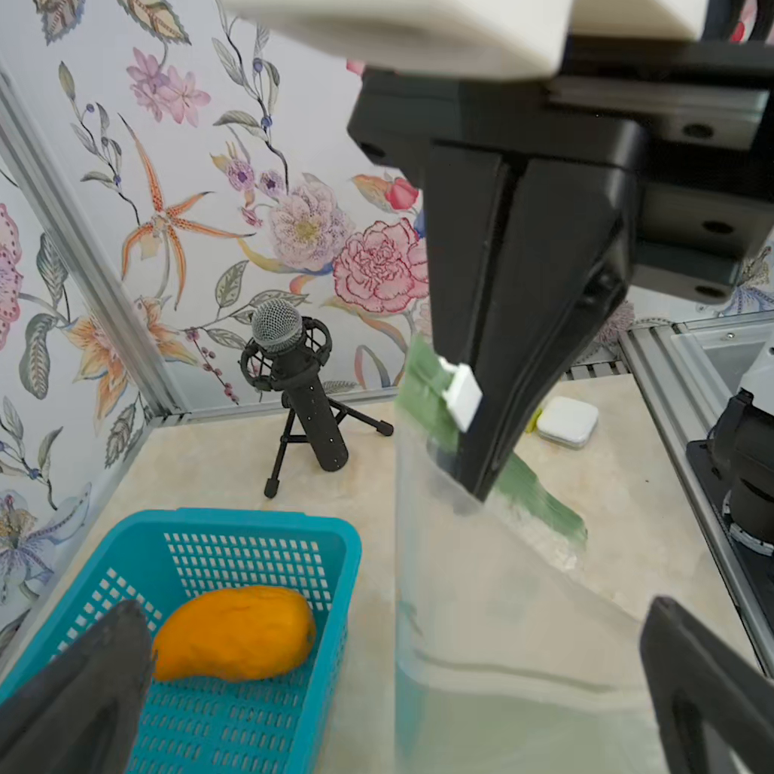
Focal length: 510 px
Should you shift left or right to be lined up with the blue basket seen at (x=227, y=744)? -> Left
What distance along the pointing axis separates the jaws from the blue basket seen at (x=227, y=744)? -> Roughly 170 millimeters
wrist cam: the blue basket seen at (x=227, y=744) above or below the jaws' center line, how far -> Down by 377 millimeters
